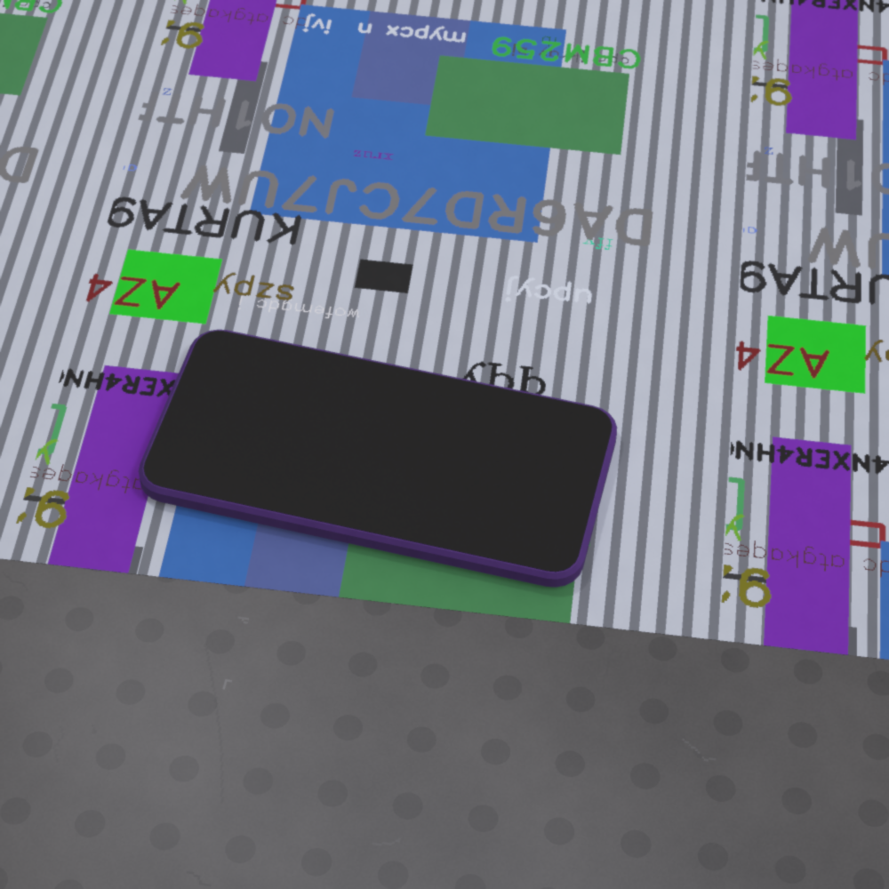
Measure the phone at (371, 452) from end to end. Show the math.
True span ~ 15.9 cm
Edges: (164, 407), (599, 502)
Span in the image = sqrt((599 - 164)**2 + (502 - 407)**2) = 445 px
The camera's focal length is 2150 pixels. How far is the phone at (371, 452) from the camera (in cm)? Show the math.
Distance = focal length * true span / span in the image = 2150 * 15.9 / 445 = 76.8 cm
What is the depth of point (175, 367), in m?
0.791
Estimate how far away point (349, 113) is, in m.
0.872
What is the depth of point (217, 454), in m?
0.757
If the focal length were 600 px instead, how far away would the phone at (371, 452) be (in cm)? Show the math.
Distance = focal length * true span / span in the image = 600 * 15.9 / 445 = 21.4 cm
